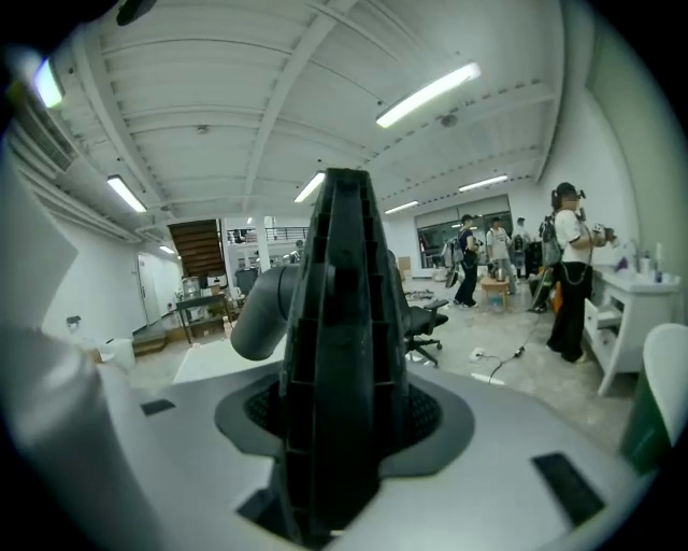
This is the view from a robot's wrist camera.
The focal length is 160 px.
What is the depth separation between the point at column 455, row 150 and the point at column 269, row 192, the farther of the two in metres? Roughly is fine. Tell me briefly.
About 1.0 m.
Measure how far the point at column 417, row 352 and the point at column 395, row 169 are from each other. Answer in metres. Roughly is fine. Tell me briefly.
Estimated: 3.4 m.
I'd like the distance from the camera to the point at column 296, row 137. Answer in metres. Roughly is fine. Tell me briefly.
That's 1.7 m.
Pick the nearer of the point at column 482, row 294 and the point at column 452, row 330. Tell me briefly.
The point at column 452, row 330 is closest.
